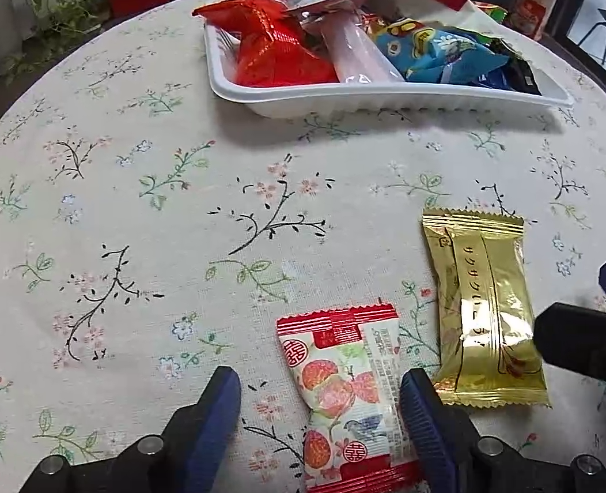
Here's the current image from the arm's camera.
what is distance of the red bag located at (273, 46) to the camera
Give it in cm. 19.0 cm
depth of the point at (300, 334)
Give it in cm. 13.0 cm
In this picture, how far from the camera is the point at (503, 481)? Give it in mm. 57 mm
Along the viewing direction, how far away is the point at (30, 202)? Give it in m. 0.166 m
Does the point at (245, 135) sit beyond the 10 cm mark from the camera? yep
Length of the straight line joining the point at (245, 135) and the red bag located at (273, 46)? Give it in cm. 5.8 cm
